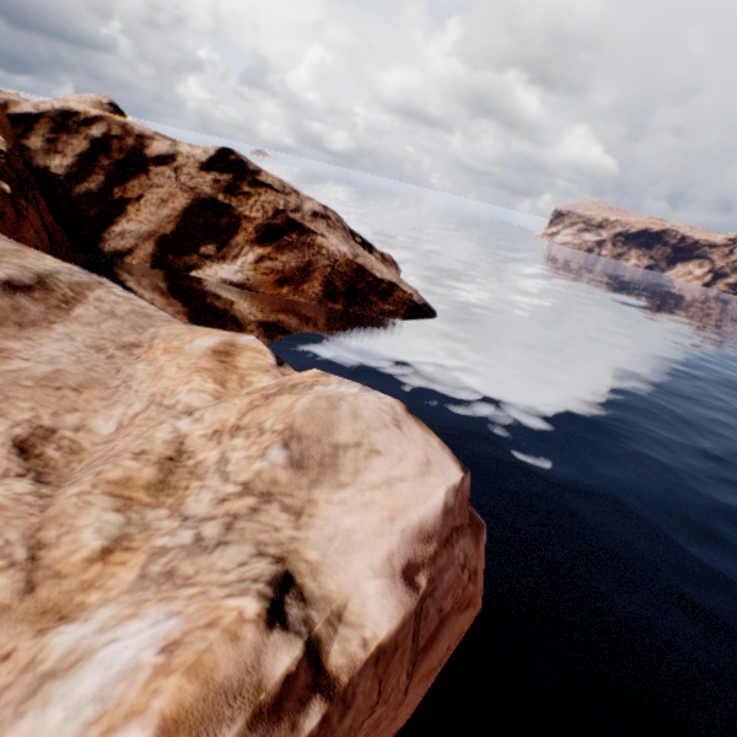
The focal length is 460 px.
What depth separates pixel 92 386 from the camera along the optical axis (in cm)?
796

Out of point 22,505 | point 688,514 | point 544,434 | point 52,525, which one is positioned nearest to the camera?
point 52,525

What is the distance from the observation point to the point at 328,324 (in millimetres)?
34235

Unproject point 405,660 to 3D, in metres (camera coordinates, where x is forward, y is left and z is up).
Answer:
(5.04, -0.41, -3.26)

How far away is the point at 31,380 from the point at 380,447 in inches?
238

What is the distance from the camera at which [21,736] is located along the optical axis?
307 centimetres

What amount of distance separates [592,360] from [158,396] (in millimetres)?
41225

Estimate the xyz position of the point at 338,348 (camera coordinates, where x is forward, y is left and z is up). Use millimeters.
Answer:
(30388, 1981, 1237)

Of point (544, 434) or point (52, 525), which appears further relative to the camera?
point (544, 434)

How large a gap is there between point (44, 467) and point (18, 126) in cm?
4126

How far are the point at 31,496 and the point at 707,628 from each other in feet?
64.6

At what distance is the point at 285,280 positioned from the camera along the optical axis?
37603 millimetres

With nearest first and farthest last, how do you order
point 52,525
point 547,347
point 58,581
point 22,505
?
point 58,581 → point 52,525 → point 22,505 → point 547,347

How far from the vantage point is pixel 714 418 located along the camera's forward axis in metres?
35.3

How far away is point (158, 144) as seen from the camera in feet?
122

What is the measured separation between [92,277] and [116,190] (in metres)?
32.1

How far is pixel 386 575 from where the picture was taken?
5203 mm

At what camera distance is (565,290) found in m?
74.1

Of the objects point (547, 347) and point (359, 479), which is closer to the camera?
point (359, 479)

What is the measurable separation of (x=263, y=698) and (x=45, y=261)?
408 inches

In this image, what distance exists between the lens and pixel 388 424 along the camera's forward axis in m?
6.76

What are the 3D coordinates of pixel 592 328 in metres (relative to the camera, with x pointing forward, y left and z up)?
(53.84, -25.32, 4.42)

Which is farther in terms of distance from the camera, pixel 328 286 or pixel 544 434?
pixel 328 286
